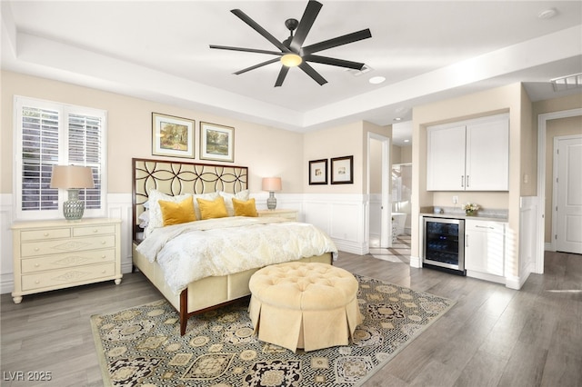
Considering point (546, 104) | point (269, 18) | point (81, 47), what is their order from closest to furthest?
point (269, 18)
point (81, 47)
point (546, 104)

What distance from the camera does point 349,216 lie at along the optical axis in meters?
5.51

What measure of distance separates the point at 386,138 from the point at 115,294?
220 inches

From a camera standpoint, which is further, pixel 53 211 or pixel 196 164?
pixel 196 164

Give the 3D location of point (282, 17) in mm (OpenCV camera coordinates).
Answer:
(-86, -1754, 2682)

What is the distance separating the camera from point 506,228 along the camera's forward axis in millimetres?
3555

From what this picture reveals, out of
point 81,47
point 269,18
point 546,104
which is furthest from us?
point 546,104

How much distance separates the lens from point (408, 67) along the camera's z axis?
3717mm

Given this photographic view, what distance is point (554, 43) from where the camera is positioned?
288 centimetres

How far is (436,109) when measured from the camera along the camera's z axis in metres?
4.18

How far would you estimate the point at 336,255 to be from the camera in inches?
137

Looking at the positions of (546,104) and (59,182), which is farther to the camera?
(546,104)

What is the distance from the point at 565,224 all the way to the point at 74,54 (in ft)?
28.4

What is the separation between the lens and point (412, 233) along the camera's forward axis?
4480 mm

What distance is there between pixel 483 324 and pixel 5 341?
4105 millimetres

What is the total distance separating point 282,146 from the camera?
6.01 meters

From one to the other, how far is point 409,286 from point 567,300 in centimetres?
165

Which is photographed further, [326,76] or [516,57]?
[326,76]

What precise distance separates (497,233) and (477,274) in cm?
66

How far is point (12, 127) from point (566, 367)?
5.78m

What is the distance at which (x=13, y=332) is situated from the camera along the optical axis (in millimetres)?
2311

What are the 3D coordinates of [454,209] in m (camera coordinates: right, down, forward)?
(2.73, 0.27, 4.50)

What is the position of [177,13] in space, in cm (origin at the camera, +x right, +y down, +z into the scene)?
(-110, -176, 262)
